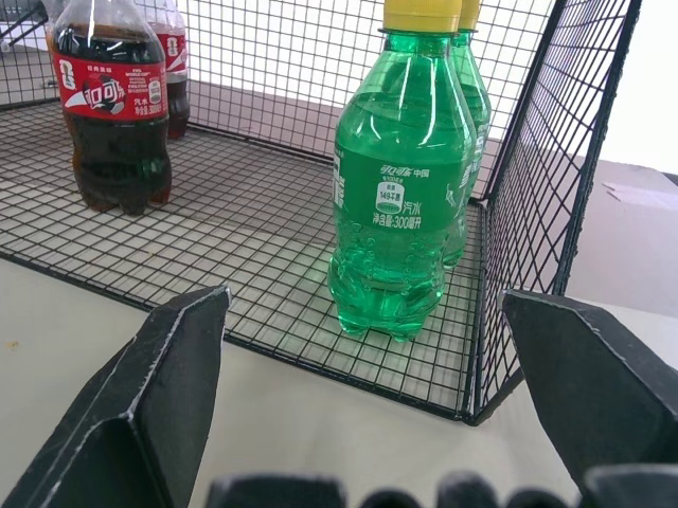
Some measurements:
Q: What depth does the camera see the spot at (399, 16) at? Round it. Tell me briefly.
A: Roughly 15 centimetres from the viewpoint.
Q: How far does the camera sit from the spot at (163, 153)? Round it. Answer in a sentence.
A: The camera is 28 centimetres from the spot at (163, 153).
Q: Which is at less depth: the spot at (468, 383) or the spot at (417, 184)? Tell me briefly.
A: the spot at (417, 184)
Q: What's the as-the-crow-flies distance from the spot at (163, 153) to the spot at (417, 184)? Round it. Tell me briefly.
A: Roughly 19 centimetres in a straight line.
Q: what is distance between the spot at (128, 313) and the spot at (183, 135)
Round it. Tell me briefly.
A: About 27 centimetres, straight-line.
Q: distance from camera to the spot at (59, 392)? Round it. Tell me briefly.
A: Close to 16 centimetres.
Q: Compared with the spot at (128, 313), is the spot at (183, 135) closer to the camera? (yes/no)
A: No
